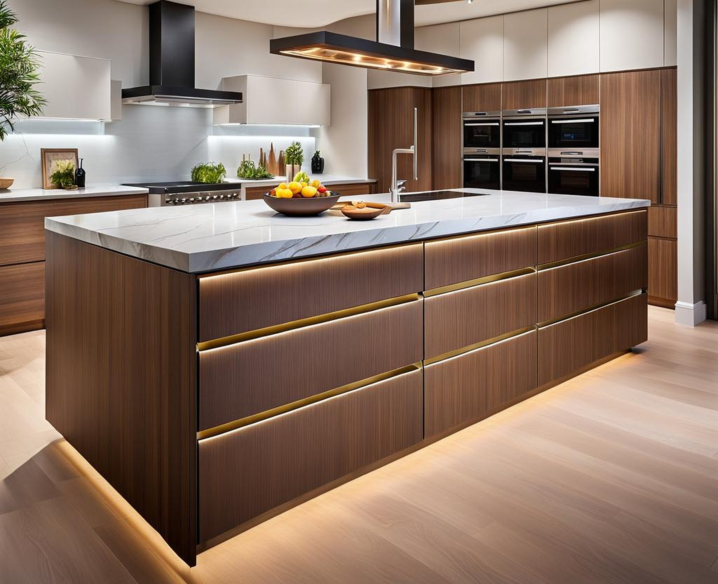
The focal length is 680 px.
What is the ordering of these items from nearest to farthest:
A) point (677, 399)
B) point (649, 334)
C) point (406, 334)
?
point (406, 334), point (677, 399), point (649, 334)

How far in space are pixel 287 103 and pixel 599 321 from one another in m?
4.24

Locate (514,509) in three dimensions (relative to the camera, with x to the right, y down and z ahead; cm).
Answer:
(57, 80, 249)

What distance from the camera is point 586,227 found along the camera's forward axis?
375 centimetres

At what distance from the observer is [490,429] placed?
322 centimetres

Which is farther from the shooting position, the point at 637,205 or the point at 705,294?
the point at 705,294

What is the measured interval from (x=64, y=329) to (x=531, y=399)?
2.34m

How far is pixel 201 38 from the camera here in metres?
6.55

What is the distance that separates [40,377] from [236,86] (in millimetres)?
3752

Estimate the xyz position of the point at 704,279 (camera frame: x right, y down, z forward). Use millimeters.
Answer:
(2683, -97, 5254)

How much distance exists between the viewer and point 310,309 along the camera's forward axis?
7.74ft

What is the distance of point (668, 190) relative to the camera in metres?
5.37

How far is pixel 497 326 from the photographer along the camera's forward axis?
3.23 m

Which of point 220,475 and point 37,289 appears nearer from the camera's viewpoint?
point 220,475

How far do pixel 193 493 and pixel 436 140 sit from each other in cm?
560

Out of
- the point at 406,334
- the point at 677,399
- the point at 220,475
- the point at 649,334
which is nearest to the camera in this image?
the point at 220,475

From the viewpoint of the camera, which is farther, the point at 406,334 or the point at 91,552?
the point at 406,334

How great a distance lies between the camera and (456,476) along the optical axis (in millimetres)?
2752

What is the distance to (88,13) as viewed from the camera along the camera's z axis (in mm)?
5711

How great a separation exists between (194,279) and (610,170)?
4.67m

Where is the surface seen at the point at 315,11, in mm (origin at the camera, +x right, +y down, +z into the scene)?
(-404, -2612, 6301)

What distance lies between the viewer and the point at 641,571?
82.4 inches

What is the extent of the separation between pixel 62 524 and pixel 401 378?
53.3 inches
